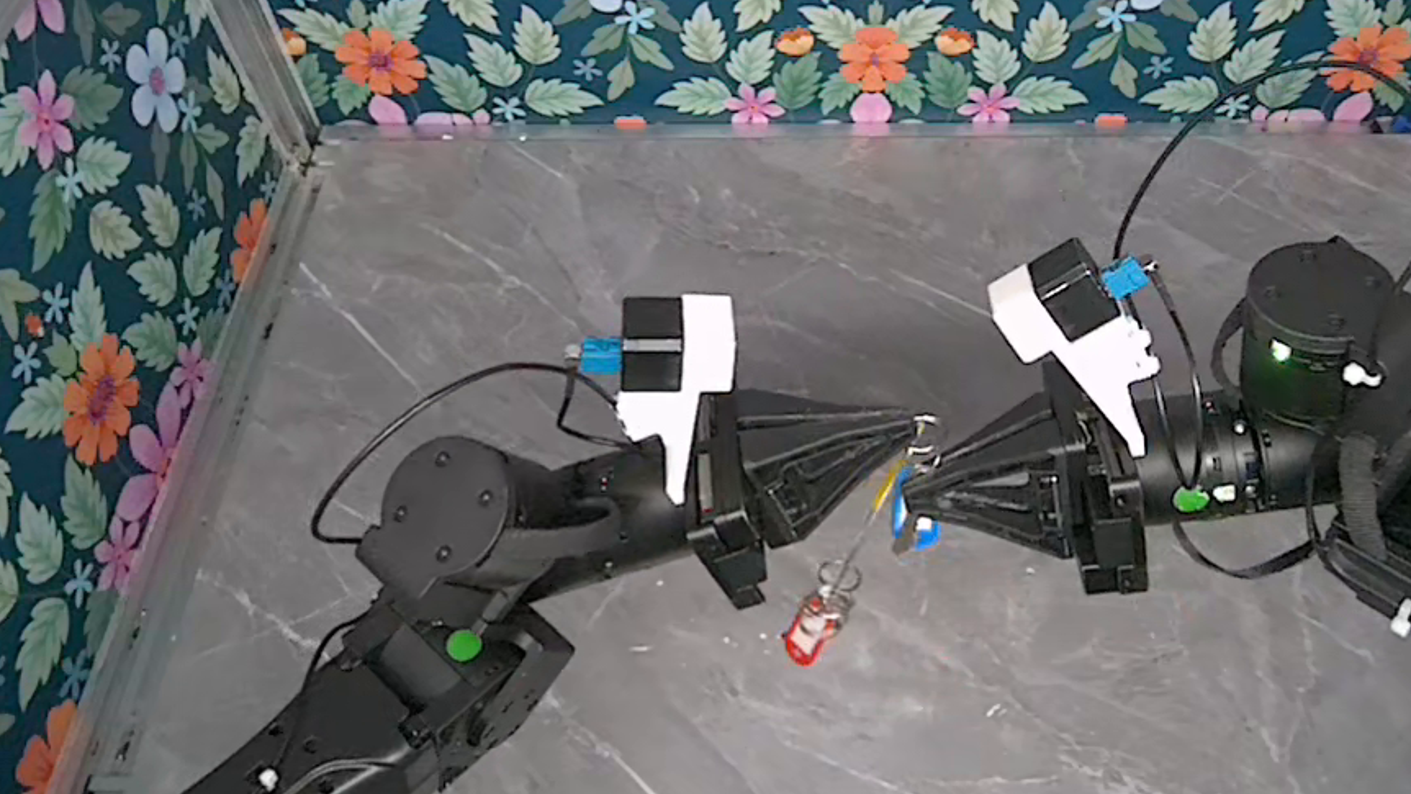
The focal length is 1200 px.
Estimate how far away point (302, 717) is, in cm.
50.6
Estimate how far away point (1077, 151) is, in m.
1.227
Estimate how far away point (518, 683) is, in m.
0.536
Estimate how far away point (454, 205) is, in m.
1.183
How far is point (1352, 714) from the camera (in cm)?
86.6
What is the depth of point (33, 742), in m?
0.870
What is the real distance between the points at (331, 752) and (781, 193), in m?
0.756
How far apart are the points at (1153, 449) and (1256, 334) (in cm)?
7.3
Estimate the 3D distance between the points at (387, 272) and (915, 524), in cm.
72.0
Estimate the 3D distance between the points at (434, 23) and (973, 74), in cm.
53.6
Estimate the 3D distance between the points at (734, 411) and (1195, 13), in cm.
80.6
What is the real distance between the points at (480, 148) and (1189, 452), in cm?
88.4
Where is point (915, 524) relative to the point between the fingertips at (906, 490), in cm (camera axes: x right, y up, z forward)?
0.6, -1.9, 1.1
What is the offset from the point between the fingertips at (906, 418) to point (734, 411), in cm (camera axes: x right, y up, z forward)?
-7.8, 0.4, -0.6
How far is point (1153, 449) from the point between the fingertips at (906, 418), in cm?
10.9
